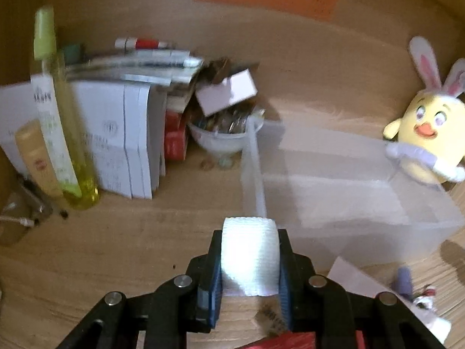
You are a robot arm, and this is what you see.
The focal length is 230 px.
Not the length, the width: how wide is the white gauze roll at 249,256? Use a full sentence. A grasp on the white gauze roll at 249,256 requires a jaw opening of about 2.5 cm.
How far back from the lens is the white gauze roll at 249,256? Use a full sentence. From the lens, the white gauze roll at 249,256 is about 9.0 cm away.
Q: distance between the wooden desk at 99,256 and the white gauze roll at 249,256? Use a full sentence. Between the wooden desk at 99,256 and the white gauze roll at 249,256, the distance is 18.1 cm.
